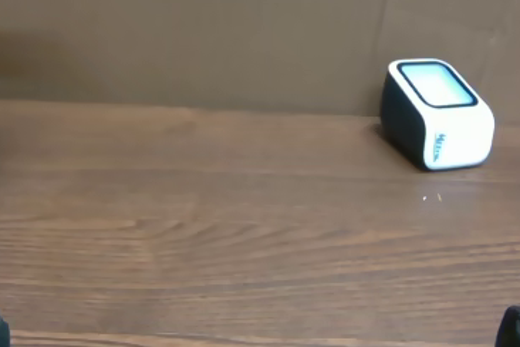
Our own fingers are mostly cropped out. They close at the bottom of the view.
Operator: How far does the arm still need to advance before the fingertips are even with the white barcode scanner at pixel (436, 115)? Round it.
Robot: 39 cm
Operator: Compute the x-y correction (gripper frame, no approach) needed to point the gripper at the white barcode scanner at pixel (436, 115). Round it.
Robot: 20 cm right; 9 cm down
